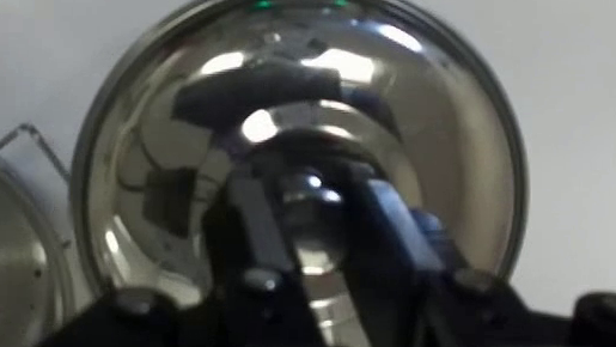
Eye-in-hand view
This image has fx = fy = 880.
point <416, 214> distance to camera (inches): 6.2
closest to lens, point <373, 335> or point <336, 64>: point <373, 335>
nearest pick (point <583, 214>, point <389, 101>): point <389, 101>
